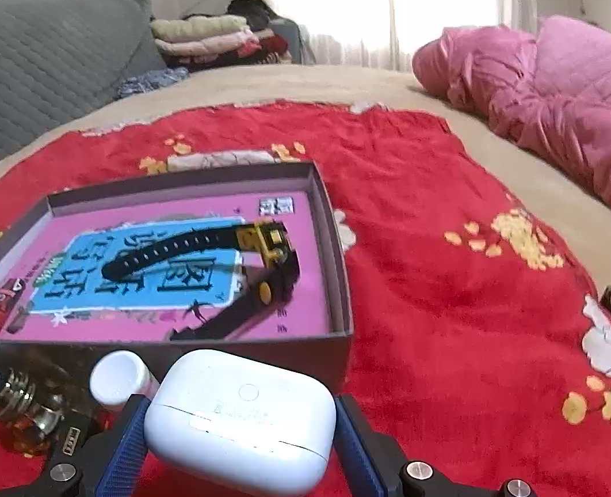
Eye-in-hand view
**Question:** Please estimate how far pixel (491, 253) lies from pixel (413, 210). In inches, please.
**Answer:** ~3.5 inches

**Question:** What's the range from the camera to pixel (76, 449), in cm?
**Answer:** ~11.7 centimetres

